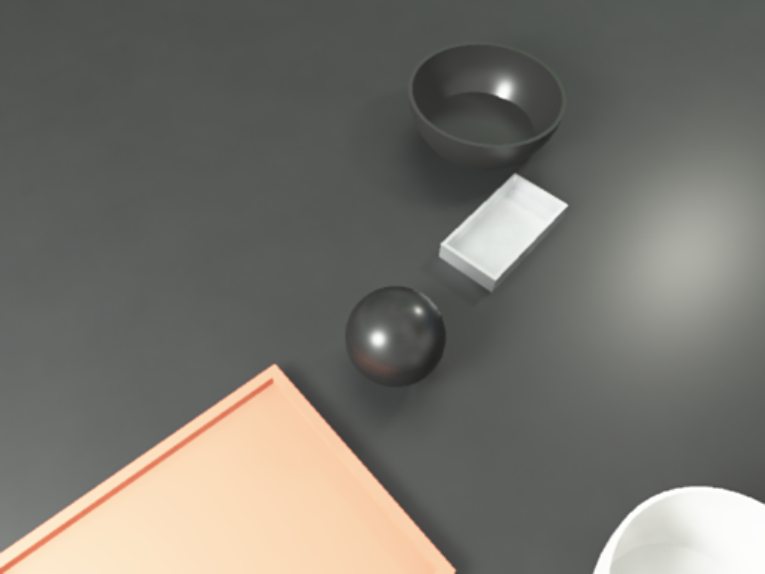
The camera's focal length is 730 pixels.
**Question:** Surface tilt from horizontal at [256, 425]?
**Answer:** ~0 deg

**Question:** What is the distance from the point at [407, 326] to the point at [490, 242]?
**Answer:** ~15 centimeters

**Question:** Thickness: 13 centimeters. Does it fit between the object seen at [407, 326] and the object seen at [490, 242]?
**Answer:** no

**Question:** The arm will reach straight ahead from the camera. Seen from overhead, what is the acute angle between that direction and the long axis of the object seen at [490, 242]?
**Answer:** ~38 deg

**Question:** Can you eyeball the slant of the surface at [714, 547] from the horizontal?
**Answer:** ~76 deg

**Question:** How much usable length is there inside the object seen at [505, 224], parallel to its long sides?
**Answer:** ~9 centimeters

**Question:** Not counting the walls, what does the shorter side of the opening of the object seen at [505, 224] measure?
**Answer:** ~4 centimeters

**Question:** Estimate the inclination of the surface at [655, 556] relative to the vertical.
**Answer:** ~90 deg

